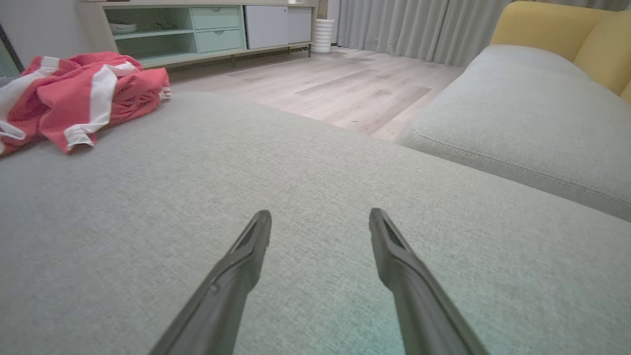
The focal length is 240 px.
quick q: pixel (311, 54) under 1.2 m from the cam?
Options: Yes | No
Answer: No
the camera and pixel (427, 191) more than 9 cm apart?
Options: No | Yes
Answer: Yes
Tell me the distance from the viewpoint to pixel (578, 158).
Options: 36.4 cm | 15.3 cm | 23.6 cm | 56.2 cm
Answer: 36.4 cm
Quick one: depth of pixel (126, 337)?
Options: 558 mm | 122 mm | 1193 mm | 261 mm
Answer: 122 mm
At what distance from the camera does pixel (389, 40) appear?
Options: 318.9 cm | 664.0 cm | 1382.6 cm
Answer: 318.9 cm
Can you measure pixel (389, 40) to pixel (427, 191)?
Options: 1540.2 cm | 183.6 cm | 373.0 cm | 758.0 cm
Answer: 373.0 cm
